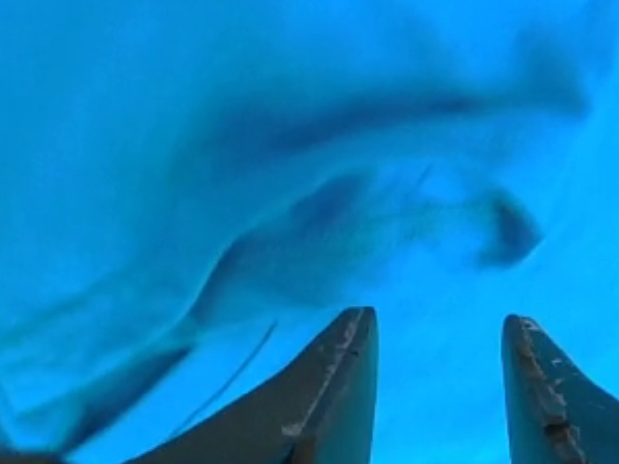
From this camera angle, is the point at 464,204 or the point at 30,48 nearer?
the point at 30,48

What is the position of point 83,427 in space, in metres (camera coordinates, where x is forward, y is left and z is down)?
(0.210, 0.055, 0.048)

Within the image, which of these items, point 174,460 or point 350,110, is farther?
point 350,110

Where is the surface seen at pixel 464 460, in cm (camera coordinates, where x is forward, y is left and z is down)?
(23.3, -4.6, 6.7)

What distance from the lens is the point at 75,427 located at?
0.688ft

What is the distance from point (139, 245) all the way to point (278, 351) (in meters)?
0.044

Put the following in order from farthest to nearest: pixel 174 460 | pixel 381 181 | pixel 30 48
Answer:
pixel 381 181, pixel 30 48, pixel 174 460

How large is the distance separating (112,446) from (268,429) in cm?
13.1

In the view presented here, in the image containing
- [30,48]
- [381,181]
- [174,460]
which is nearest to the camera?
[174,460]

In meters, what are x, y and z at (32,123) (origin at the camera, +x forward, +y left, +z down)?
(0.194, 0.061, -0.024)

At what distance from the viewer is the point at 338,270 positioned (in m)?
0.215

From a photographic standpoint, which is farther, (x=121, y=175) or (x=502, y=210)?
(x=502, y=210)

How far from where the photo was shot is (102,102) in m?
0.196

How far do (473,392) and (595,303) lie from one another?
46 millimetres

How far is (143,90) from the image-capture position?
0.197 metres

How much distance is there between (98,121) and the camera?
19.7 cm

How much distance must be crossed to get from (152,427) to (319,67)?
10.0 centimetres

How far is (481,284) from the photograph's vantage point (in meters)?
0.224

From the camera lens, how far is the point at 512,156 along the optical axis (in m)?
0.218

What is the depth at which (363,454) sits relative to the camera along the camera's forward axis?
0.132 meters

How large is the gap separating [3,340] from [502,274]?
0.419ft

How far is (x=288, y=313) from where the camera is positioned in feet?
0.704
